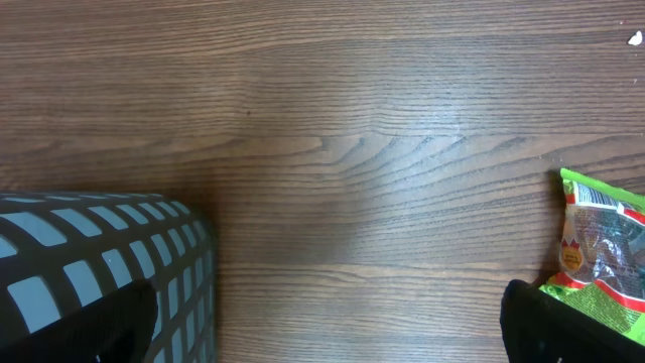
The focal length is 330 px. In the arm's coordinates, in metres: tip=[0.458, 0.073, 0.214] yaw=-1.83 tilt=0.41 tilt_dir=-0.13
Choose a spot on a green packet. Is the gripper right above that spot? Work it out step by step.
Green packet: pixel (597, 283)
Going straight down, the gripper lands at: (336, 206)
Error right in the image ≈ 0.225 m
Error up in the image ≈ -0.059 m
Image right, in the arm's axes = (cos(yaw), sin(yaw)) = (cos(-1.83), sin(-1.83)) = (-0.256, -0.967)
Image up, in the arm's axes = (-sin(yaw), cos(yaw)) = (0.967, -0.256)
Move = error right × image right + error up × image up = 0.225 × (-0.256, -0.967) + (-0.059) × (0.967, -0.256) = (-0.115, -0.202) m
Goal = tip + move = (0.458, 0.073) + (-0.115, -0.202) = (0.343, -0.129) m
Distance to move = √((-0.115)² + (-0.202)²) = 0.232 m
Lined up (within 0.02 m)? 0.232 ≥ 0.02, so no
